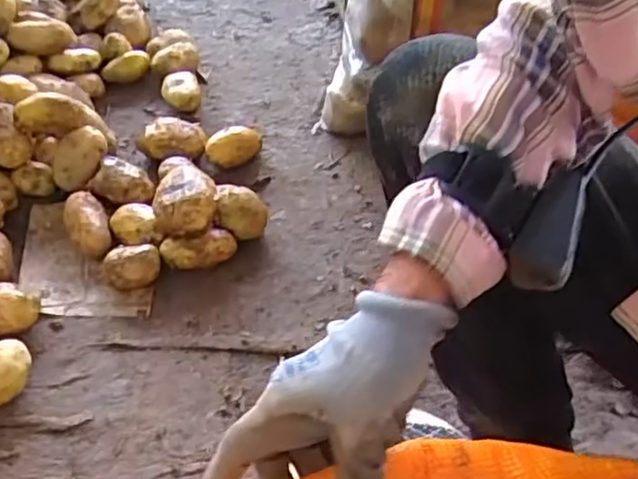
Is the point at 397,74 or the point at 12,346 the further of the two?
the point at 12,346

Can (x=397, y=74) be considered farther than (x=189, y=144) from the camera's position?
No

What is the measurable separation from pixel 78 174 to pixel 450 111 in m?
0.701

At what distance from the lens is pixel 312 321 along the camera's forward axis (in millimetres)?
820

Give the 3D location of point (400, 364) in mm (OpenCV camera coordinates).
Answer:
(43, 66, 356)

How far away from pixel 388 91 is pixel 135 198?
50.5cm

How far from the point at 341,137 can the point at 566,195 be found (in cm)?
66.9

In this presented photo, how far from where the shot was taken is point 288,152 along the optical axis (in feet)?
3.381

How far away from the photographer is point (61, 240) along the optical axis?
33.13 inches

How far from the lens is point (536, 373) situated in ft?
1.702

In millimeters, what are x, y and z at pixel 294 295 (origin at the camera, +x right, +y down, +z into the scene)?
(-31, 71, 847)

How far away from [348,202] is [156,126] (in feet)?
1.026

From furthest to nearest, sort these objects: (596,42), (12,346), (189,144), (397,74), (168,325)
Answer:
(189,144)
(168,325)
(12,346)
(397,74)
(596,42)

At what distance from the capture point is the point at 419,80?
0.478m

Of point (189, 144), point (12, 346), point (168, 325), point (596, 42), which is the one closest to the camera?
point (596, 42)

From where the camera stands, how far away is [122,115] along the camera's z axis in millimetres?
1014

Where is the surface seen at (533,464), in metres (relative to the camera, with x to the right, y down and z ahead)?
(0.138, 0.146, 0.438)

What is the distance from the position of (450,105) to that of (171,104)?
76.5 centimetres

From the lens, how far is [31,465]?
67.6 cm

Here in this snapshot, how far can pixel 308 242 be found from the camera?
905mm

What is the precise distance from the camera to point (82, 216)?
86.5cm

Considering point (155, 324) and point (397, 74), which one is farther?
point (155, 324)

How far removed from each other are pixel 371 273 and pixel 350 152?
0.233 metres
